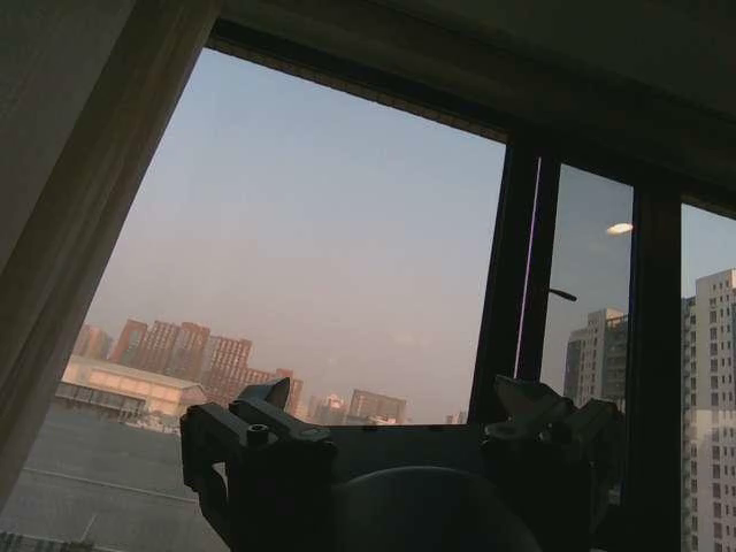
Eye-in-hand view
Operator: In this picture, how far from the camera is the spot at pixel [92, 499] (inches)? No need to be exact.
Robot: 44
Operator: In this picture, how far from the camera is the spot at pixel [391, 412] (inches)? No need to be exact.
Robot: 53
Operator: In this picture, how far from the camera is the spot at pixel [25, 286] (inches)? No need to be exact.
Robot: 32
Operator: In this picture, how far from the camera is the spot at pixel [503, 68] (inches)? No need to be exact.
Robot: 62
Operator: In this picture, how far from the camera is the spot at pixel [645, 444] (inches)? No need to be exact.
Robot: 57
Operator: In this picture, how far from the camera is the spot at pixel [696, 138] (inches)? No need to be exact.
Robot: 65
